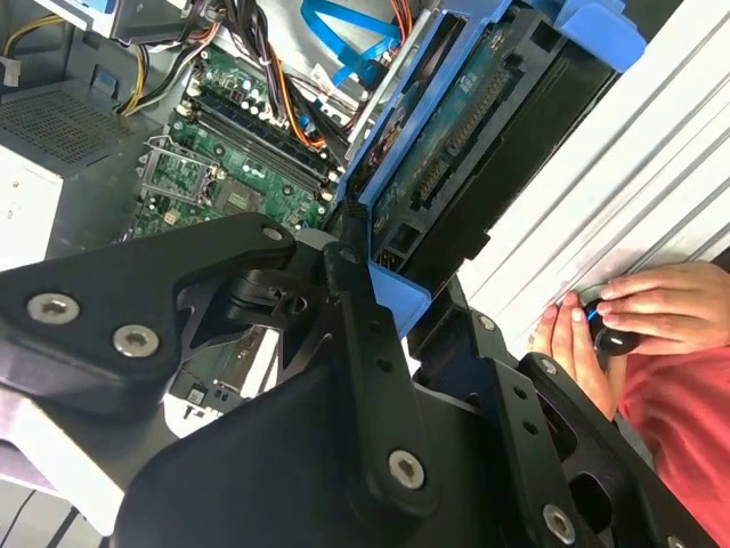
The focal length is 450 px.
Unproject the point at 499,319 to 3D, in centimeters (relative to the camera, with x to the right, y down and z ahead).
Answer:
(16.0, 5.5, 53.0)

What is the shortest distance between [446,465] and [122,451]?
49mm

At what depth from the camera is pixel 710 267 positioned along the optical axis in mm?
449

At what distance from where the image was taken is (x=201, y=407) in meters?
0.397

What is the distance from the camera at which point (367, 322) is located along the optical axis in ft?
0.293

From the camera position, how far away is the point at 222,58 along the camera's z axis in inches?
15.62

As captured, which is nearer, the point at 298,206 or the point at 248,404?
the point at 248,404

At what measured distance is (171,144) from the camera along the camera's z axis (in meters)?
0.431

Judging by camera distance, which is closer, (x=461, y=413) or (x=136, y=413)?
(x=136, y=413)

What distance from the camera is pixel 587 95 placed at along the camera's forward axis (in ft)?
0.320

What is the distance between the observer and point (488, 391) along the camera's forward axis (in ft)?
0.303

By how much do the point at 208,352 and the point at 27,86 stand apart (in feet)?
0.910

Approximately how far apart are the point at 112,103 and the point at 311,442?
460 mm

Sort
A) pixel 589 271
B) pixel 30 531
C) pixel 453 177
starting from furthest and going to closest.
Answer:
pixel 30 531 > pixel 589 271 > pixel 453 177

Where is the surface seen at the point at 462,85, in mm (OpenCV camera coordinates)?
(25, -47, 114)

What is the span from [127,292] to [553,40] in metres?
0.098

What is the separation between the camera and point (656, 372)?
2.193 ft

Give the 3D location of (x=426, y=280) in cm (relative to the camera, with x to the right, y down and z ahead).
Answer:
(1.8, 0.2, 12.9)

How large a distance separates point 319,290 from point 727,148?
47.5cm

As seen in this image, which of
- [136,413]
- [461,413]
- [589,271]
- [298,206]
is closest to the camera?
[136,413]

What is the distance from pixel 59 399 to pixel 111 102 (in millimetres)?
448

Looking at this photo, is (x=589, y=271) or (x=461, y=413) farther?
(x=589, y=271)

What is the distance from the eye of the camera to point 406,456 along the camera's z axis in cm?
6.5
